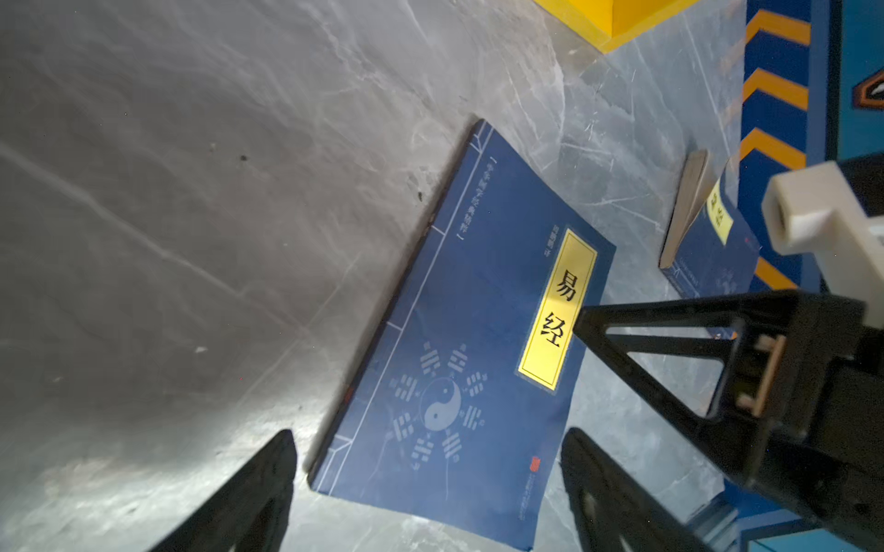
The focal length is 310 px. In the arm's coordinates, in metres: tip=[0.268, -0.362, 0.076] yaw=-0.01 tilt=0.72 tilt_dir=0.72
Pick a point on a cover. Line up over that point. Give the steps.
Cover: pixel (443, 441)
Going straight down, the gripper lands at: (364, 392)
Error right in the image ≈ 0.040 m
Error up in the image ≈ -0.031 m
Image right, in the arm's axes = (cos(yaw), sin(yaw)) = (cos(-0.01), sin(-0.01)) = (1.000, -0.010)
Image up, in the arm's axes = (-sin(yaw), cos(yaw)) = (0.010, 1.000)
Move = error right × image right + error up × image up = 0.040 × (1.000, -0.010) + (-0.031) × (0.010, 1.000) = (0.040, -0.031) m
Target = tip + move = (0.268, -0.362) + (0.040, -0.031) = (0.308, -0.393) m
Distance to move = √(0.040² + (-0.031)²) = 0.051 m
Lined up to begin with (within 0.02 m)? 0.051 ≥ 0.02, so no
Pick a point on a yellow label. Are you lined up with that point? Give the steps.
Yellow label: pixel (541, 363)
Going straight down, the gripper lands at: (364, 392)
Error right in the image ≈ 0.107 m
Error up in the image ≈ -0.002 m
Image right, in the arm's axes = (cos(yaw), sin(yaw)) = (cos(-0.01), sin(-0.01)) = (1.000, -0.010)
Image up, in the arm's axes = (-sin(yaw), cos(yaw)) = (0.010, 1.000)
Move = error right × image right + error up × image up = 0.107 × (1.000, -0.010) + (-0.002) × (0.010, 1.000) = (0.107, -0.003) m
Target = tip + move = (0.268, -0.362) + (0.107, -0.003) = (0.375, -0.365) m
Distance to move = √(0.107² + (-0.003)²) = 0.107 m
Lined up (within 0.02 m)? 0.107 ≥ 0.02, so no
